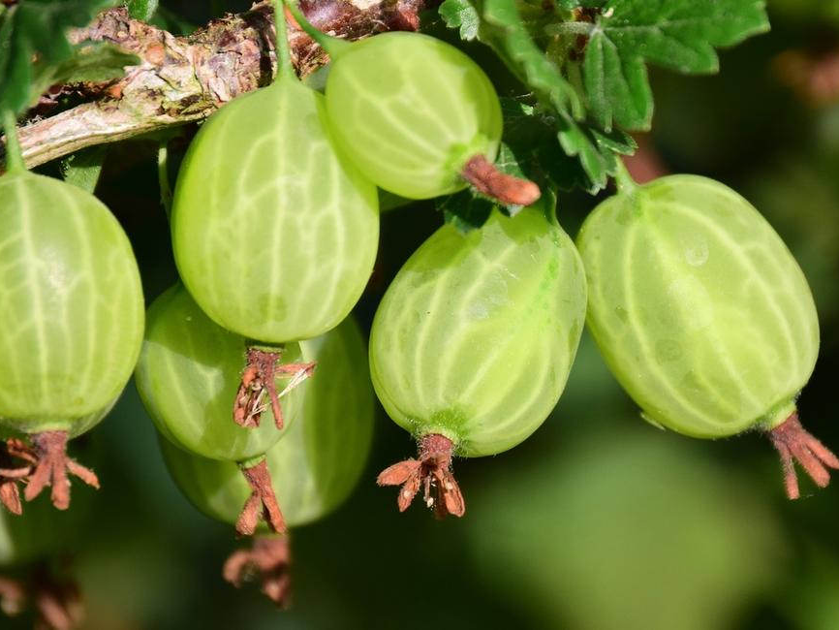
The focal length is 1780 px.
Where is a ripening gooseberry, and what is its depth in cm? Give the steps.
Pixel: (34, 319)
Edges: (15, 141), (58, 508)
Apparent size = √((58 − 15)² + (508 − 141)²) = 370 px
True size ≈ 2.6 cm
Distance = focal length × true size ÷ apparent size = 1780 × 2.6 ÷ 370 = 12.5 cm
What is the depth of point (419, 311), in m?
0.133
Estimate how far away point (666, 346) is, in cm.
13.4
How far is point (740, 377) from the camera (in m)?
0.135
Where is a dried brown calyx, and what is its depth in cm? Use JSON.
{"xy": [45, 467], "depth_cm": 13.0}
